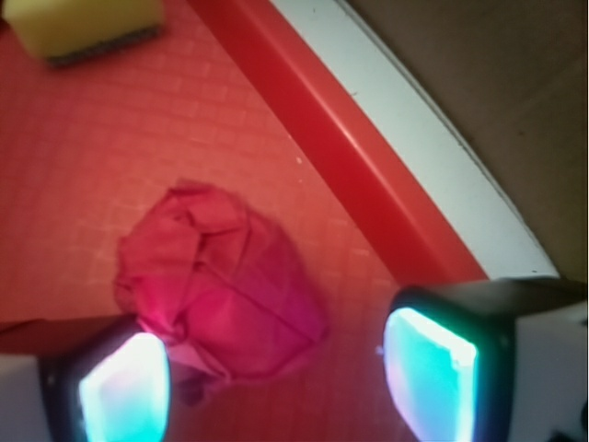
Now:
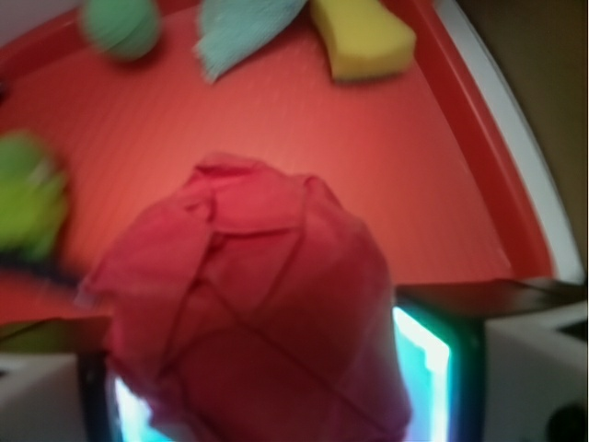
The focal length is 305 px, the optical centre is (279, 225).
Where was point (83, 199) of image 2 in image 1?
out of view
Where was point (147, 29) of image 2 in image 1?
out of view
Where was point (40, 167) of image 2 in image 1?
out of view
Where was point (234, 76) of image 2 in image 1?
out of view
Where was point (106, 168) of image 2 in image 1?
out of view
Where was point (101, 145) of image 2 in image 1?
out of view
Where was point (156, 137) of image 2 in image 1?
out of view
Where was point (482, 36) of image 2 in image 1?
out of view
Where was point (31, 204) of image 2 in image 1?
out of view
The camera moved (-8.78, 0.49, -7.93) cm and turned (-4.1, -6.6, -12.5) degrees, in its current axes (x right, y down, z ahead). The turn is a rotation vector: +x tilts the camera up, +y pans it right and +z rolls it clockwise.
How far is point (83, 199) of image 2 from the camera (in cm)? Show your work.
Match in image 1: out of view, so can't triangulate
Depth by eye: about 16.6 cm
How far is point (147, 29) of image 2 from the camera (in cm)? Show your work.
Match in image 1: out of view, so can't triangulate
Depth by eye: about 16.0 cm
